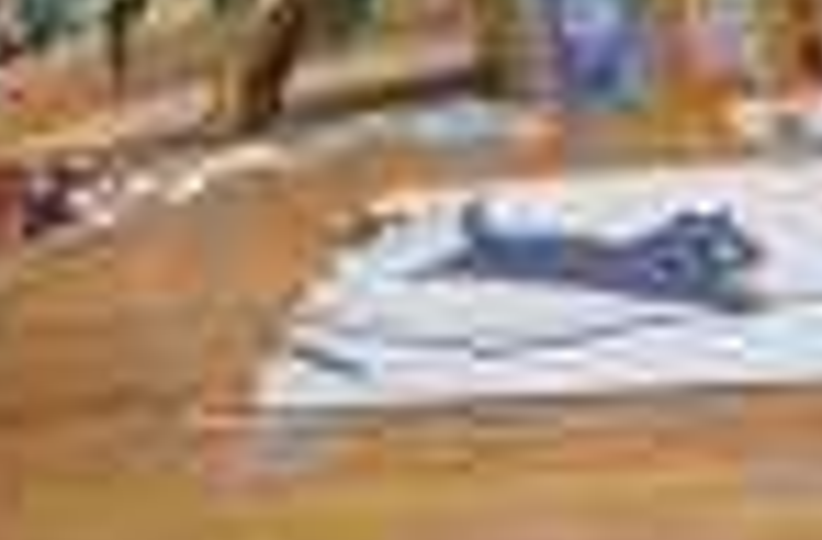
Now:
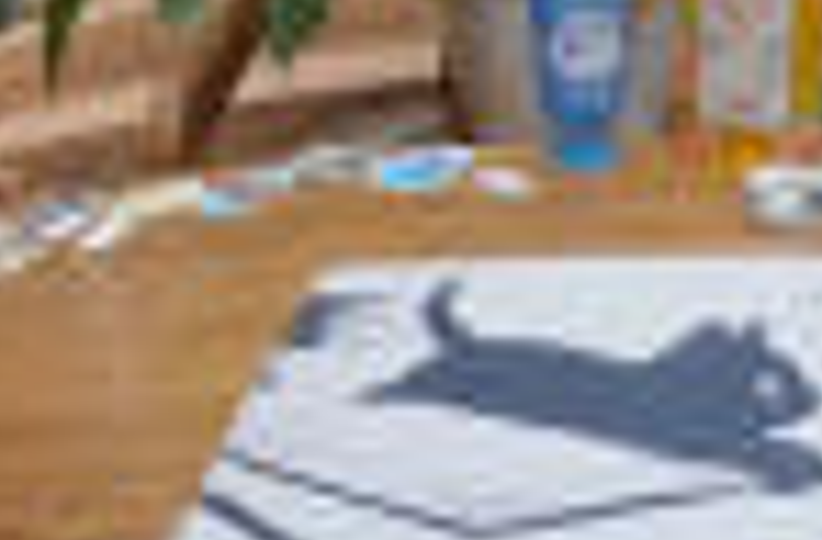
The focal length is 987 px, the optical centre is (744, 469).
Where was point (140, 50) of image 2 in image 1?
[197, 54]
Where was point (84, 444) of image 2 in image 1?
[184, 326]
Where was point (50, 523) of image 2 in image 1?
[158, 377]
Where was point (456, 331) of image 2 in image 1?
[484, 231]
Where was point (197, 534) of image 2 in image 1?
[279, 368]
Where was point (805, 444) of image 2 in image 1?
[751, 285]
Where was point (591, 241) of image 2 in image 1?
[595, 165]
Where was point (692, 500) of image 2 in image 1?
[659, 325]
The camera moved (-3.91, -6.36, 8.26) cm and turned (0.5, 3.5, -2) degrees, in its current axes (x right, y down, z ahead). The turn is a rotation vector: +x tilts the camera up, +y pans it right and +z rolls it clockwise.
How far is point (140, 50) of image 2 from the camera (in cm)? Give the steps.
In image 1: (197, 54)
Lens distortion: too large to triangulate
Depth by eye ≈ 168.2 cm
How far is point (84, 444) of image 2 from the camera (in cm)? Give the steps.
In image 1: (184, 326)
Lens distortion: too large to triangulate
Depth by eye ≈ 30.6 cm
